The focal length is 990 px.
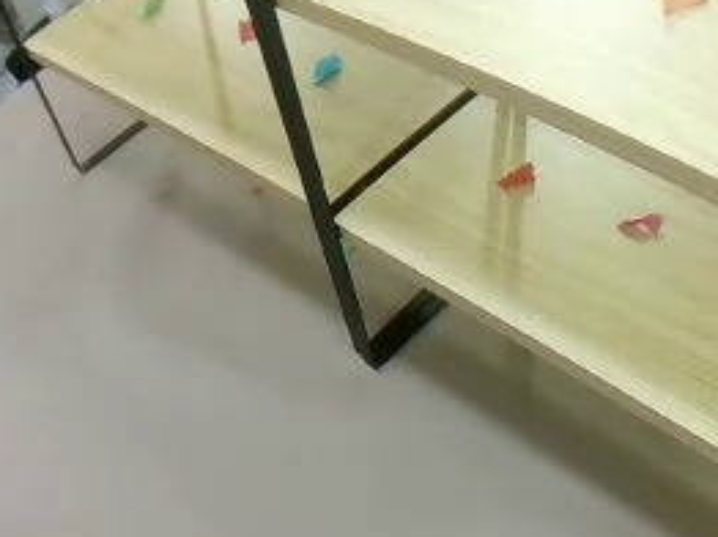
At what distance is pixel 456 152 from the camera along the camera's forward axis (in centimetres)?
66.6

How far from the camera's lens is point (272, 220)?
88.5 centimetres

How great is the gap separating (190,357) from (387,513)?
0.22 m

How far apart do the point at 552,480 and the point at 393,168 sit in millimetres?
241

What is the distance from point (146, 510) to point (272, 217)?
0.29 m

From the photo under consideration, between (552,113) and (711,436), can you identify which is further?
(711,436)

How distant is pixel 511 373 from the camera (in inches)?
28.73

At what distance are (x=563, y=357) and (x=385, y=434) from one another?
0.683ft

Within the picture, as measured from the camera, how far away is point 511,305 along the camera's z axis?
57.2 cm

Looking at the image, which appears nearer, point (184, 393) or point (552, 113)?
point (552, 113)

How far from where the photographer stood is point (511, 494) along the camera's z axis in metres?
0.66

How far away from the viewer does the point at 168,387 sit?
78.3cm

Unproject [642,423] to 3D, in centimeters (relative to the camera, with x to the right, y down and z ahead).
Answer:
(20.2, 10.9, 68.0)

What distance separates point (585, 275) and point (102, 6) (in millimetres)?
548

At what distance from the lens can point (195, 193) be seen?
3.045ft

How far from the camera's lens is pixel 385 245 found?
2.038 feet

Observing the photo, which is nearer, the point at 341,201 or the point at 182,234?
the point at 341,201

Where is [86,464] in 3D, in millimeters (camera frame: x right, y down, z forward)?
(-217, 148, 751)

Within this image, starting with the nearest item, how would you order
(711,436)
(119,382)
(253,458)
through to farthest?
(711,436), (253,458), (119,382)

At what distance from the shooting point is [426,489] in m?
0.68

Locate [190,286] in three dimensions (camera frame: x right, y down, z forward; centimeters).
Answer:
(-14.6, 1.3, 85.1)

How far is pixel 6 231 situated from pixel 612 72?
70.9cm

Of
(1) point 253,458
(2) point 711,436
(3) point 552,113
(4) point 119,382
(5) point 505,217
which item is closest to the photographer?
(3) point 552,113
